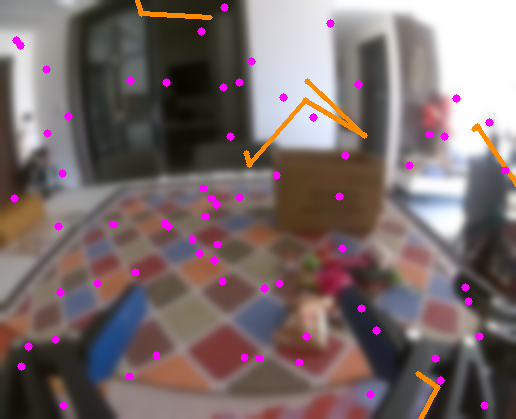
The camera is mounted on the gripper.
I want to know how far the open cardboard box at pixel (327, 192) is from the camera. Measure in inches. approx. 17.2 inches
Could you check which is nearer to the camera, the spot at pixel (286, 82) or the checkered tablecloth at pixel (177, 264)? the checkered tablecloth at pixel (177, 264)
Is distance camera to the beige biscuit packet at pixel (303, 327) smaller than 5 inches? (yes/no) no
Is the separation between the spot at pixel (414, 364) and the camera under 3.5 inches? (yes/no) yes
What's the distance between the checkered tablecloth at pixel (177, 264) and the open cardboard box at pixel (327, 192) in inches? approx. 12.2 inches
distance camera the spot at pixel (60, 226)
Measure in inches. approx. 21.2 inches
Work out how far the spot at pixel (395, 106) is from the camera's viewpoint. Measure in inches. approx. 87.7 inches
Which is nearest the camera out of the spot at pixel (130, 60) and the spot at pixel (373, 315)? the spot at pixel (373, 315)
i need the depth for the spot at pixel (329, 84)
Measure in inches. approx. 56.3 inches
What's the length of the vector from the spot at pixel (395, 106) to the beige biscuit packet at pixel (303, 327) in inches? approx. 113.7 inches
